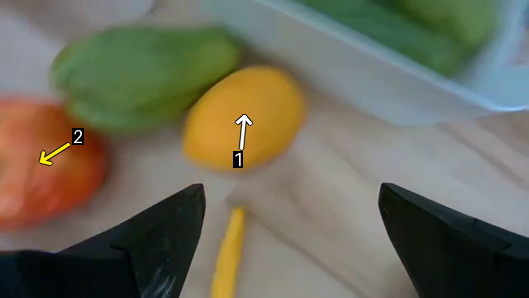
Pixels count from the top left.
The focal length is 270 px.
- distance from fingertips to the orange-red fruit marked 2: 13 cm
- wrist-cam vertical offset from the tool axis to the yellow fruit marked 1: 2 cm up
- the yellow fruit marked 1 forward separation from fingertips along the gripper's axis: 5 cm
